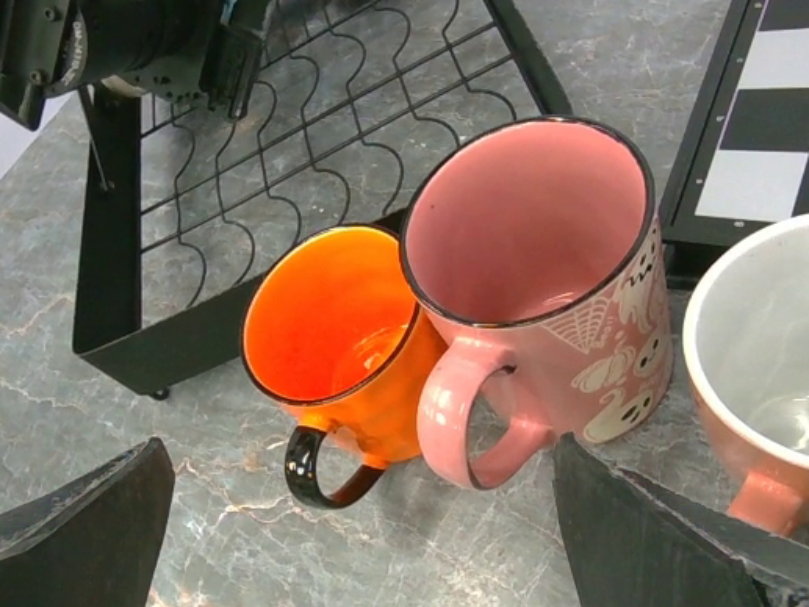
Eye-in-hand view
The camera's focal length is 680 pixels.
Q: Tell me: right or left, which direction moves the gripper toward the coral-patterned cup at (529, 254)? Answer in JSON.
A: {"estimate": "right"}
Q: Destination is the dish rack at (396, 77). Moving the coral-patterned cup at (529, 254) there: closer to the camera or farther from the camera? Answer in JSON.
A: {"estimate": "farther"}
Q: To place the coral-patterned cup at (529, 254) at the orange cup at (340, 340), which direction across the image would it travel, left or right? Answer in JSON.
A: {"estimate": "left"}
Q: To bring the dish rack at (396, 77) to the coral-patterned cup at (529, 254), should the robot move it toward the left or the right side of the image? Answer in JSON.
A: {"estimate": "right"}
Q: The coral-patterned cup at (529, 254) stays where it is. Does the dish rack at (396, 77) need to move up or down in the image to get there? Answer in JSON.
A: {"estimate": "down"}
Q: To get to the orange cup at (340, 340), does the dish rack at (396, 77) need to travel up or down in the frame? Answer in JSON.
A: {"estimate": "down"}
